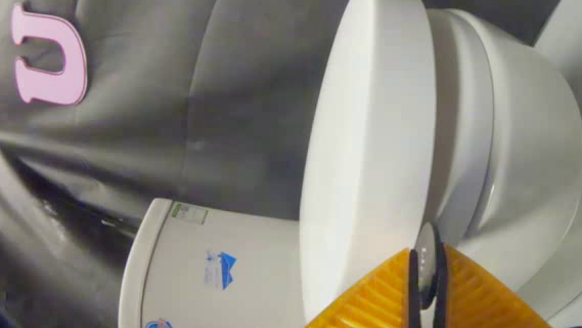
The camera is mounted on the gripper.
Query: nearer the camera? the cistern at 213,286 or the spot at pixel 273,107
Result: The cistern at 213,286
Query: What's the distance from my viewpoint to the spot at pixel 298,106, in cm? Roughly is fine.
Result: 75 centimeters
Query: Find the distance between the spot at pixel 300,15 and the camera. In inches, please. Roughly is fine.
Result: 24 inches
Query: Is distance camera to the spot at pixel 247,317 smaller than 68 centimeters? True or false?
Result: True
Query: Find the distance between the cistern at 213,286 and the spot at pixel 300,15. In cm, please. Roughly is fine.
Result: 57 centimeters
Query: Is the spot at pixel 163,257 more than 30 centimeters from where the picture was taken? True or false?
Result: True
